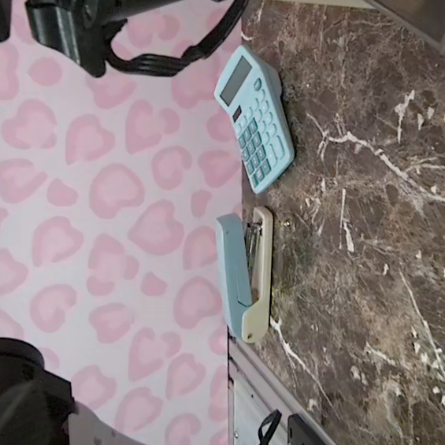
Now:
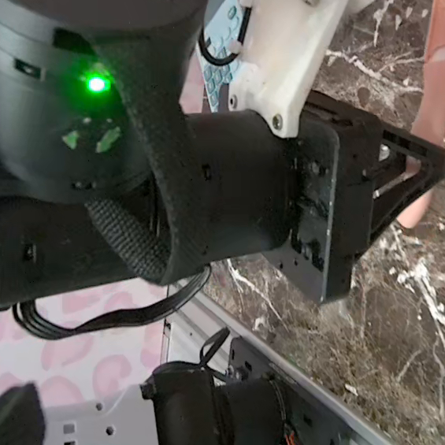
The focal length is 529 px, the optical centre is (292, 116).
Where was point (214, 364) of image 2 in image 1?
[274, 444]
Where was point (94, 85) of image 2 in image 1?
moved
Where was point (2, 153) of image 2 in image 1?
moved
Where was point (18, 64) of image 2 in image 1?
moved
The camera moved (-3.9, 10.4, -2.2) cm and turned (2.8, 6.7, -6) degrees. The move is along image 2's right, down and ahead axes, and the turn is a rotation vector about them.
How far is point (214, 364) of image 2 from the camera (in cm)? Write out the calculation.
Match in image 1: (274, 444)
Lens distortion: small, but non-square pixels can throw off triangulation
Depth ≈ 64.0 cm
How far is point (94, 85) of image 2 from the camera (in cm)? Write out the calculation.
Match in image 1: it moved, so can't triangulate
Depth ≈ 12.5 cm
